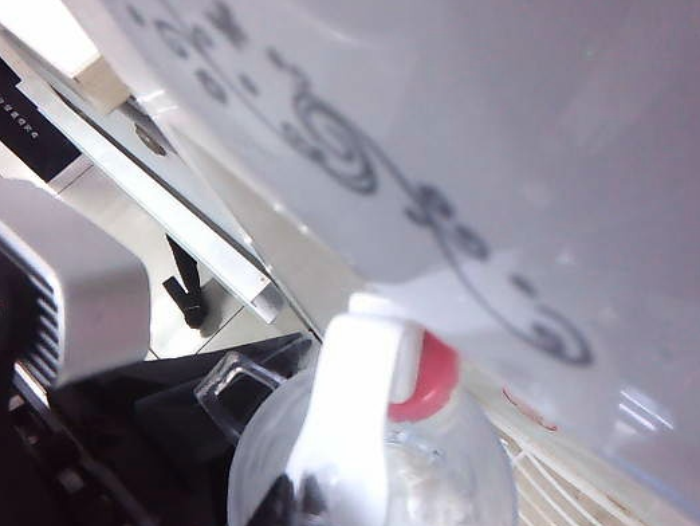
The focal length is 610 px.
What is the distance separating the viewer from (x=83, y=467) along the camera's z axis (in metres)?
0.16

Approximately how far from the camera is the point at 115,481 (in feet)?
0.52

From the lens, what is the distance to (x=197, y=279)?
1.15m

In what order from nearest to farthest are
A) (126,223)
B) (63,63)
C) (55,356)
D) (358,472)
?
(358,472) → (55,356) → (63,63) → (126,223)

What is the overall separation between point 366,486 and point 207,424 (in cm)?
10.7

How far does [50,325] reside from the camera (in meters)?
0.12

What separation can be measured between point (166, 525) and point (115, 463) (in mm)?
21

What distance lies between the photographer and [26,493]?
150mm

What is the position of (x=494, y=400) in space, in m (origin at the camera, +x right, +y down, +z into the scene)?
(0.066, 0.063, 0.281)

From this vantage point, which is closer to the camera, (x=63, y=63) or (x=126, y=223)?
(x=63, y=63)

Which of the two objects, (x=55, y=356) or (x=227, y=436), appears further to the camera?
(x=227, y=436)

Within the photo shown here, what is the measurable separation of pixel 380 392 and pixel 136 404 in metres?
0.11

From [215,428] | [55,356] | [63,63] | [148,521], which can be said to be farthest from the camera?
[63,63]

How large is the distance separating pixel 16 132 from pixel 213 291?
0.62 meters

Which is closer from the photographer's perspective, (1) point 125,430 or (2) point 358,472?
(2) point 358,472

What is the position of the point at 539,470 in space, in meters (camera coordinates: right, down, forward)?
(0.090, 0.098, 0.294)

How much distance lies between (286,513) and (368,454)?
0.02m

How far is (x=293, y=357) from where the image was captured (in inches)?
9.05

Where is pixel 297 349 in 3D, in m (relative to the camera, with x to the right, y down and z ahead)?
(-0.020, 0.033, 0.232)

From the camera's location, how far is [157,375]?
0.20 metres

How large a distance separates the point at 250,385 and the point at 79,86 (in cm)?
15.8

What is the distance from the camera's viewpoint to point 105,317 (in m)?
0.13

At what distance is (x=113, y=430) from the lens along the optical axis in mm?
169
